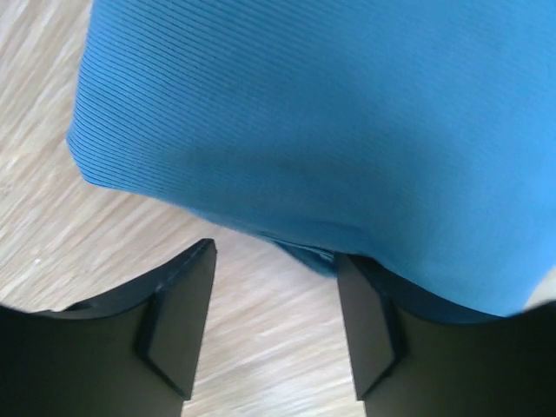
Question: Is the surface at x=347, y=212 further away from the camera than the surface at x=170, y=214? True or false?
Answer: false

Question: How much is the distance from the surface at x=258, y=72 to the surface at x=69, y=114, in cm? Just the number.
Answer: 9.8

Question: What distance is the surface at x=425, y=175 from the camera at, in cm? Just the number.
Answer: 11.9

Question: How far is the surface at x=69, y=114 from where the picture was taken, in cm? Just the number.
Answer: 15.3

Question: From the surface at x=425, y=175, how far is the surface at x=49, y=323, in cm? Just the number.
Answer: 11.4

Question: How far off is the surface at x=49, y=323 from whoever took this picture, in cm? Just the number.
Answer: 4.5

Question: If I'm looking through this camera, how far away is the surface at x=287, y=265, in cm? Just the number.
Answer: 16.7

